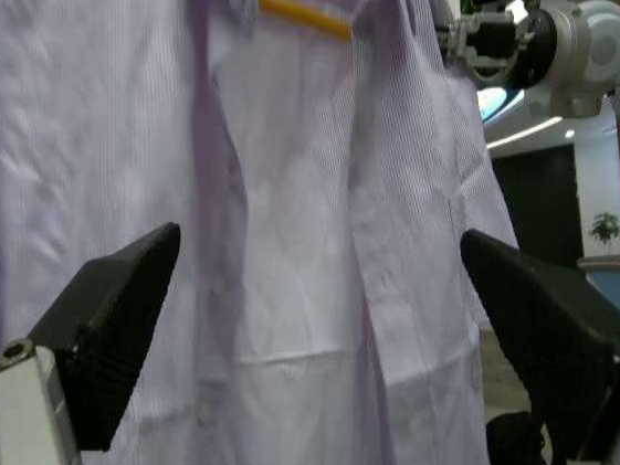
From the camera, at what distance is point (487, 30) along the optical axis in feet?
1.272

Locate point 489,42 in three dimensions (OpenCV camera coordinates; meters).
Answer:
(0.189, -0.151, 0.393)

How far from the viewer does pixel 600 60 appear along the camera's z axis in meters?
0.439

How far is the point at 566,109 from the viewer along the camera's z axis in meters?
0.473

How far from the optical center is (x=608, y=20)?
432mm

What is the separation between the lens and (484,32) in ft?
1.273

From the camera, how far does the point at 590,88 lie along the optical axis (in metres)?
0.456

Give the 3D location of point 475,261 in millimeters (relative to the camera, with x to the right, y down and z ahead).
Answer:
(55, 7, 123)

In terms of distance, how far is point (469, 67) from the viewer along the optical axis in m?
0.400

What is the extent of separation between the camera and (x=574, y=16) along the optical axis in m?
0.434

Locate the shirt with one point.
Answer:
(271,249)
